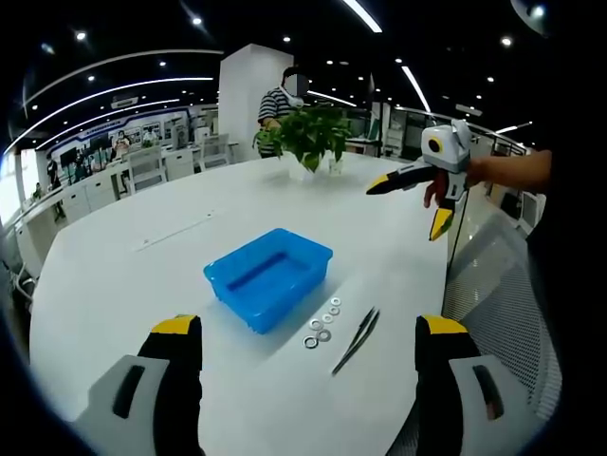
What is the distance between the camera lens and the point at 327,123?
701mm

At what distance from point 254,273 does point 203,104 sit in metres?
6.004

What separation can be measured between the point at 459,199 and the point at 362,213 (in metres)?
0.336

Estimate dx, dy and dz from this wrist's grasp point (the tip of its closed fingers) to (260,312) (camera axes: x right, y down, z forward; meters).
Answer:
(-0.057, 0.034, 0.091)

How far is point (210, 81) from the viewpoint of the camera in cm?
363.3

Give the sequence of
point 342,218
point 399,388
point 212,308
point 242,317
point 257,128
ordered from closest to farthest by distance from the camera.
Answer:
1. point 399,388
2. point 242,317
3. point 212,308
4. point 342,218
5. point 257,128

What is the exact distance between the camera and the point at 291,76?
1333 millimetres

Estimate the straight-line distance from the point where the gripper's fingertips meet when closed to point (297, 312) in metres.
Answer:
0.165

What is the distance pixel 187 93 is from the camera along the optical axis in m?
3.763

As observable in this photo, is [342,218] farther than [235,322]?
Yes

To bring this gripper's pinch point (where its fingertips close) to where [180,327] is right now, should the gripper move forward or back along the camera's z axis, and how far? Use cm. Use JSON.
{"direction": "back", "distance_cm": 3.5}

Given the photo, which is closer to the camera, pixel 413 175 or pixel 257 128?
pixel 413 175

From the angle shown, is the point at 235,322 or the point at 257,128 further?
the point at 257,128

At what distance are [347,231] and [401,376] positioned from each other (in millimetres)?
351

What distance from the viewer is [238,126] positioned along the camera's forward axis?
2.831 metres

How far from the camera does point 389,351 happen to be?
0.687 feet

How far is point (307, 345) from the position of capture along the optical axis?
0.221 m

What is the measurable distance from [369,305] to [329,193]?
0.500 metres

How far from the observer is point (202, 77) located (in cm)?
335.7

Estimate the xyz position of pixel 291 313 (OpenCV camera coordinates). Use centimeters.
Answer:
(-2.3, 11.9, 26.5)

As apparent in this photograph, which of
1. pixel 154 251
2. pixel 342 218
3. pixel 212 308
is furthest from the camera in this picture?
pixel 342 218

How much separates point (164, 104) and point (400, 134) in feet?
23.004

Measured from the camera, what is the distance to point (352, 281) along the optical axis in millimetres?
328

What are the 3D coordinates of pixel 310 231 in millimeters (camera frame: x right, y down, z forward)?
(6, 4, 471)

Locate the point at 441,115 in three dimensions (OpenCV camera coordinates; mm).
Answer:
(4076, -3477, 4383)

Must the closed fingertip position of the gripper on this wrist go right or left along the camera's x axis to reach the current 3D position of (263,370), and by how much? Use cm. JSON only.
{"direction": "left", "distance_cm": 5.5}

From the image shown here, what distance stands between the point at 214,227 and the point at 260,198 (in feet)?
0.726
